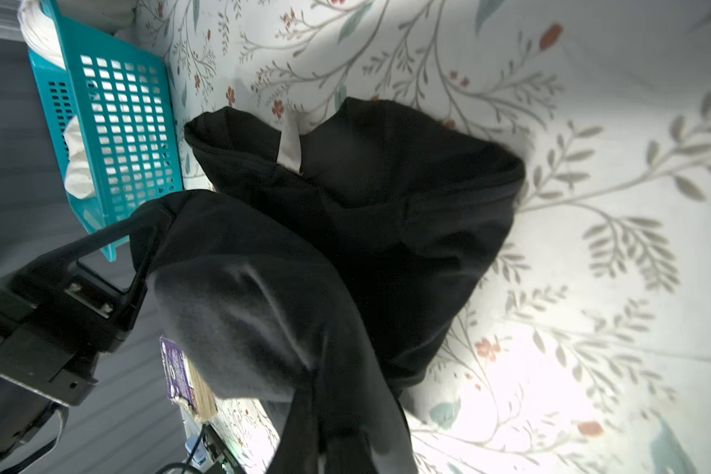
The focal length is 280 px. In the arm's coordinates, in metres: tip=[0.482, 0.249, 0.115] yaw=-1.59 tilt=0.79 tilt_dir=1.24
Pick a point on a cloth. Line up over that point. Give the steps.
Cloth: at (399, 199)
Where the gripper would land: (424, 291)
Offset right in the image ~ -0.018 m
Offset up in the image ~ 0.045 m
Image right, in the arm's axes = (cos(yaw), sin(yaw)) = (cos(-1.59), sin(-1.59)) = (-0.019, -1.000)
Image up, in the arm's axes = (-sin(yaw), cos(yaw)) = (1.000, -0.019)
Move = offset right * image right + offset up * image up = -0.018 * (-0.019, -1.000) + 0.045 * (1.000, -0.019) = (0.045, 0.017) m
Goal = tip + move = (0.482, 0.249) + (0.045, 0.017) = (0.527, 0.266) m
Distance to move = sqrt(0.045**2 + 0.017**2) = 0.048 m
Already lined up (within 0.02 m)? 0.048 >= 0.02, so no
